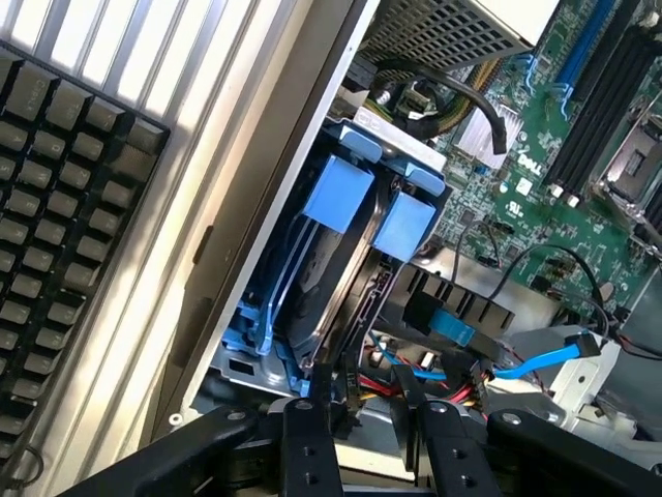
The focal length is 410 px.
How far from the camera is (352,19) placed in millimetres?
131

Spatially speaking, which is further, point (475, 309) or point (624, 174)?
point (624, 174)

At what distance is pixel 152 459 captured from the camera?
0.276 feet

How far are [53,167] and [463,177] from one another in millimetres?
282

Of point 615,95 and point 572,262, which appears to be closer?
point 615,95

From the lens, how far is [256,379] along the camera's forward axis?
0.177m

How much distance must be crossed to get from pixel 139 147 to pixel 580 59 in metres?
0.327

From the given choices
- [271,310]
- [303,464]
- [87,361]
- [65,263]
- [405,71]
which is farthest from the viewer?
[87,361]

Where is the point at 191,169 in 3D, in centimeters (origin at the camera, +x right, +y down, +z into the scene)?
(-9.8, -5.9, 28.6)

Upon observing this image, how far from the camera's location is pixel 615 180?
0.361 meters

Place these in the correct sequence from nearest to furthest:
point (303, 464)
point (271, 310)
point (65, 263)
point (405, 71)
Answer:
point (303, 464) < point (271, 310) < point (405, 71) < point (65, 263)

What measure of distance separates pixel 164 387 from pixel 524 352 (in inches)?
10.89

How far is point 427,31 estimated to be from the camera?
0.181m

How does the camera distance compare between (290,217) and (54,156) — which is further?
(54,156)

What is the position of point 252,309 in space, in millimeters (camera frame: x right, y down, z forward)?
(-37, 27, 193)

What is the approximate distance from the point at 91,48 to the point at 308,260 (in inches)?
7.73

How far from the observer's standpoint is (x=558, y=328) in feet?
1.025

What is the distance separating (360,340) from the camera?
188 mm

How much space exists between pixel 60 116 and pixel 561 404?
0.389 meters

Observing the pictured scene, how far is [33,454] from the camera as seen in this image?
308 millimetres

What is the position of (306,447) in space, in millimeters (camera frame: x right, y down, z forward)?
(-5, 42, 88)

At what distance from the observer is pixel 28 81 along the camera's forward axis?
0.223m

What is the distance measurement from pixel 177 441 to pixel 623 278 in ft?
1.479
